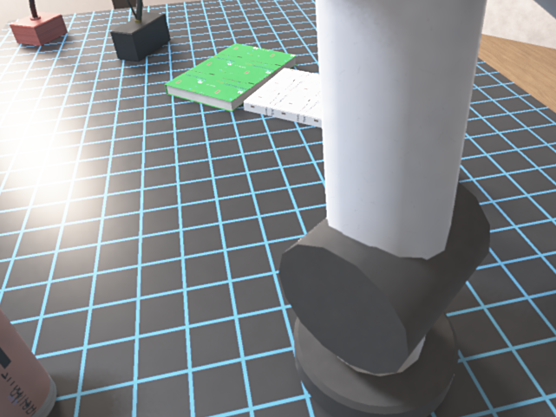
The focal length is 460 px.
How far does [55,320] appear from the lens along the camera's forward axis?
46.0cm

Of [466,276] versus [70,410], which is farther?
[70,410]

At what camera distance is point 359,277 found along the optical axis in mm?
265

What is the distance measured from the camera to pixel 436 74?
0.207 metres

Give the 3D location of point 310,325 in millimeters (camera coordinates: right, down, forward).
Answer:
(24, 87, 338)

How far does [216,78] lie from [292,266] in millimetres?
604

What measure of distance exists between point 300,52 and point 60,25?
0.585 metres

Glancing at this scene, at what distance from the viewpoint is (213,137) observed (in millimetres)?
714

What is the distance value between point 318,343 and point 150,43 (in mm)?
817

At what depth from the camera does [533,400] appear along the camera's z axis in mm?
369

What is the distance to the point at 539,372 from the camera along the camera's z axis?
1.271 ft

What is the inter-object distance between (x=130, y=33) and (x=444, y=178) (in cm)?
84.5

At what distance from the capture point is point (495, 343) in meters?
0.411

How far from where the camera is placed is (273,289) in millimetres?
474

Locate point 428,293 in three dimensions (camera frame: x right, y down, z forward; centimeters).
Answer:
(9.2, 5.2, 27.5)
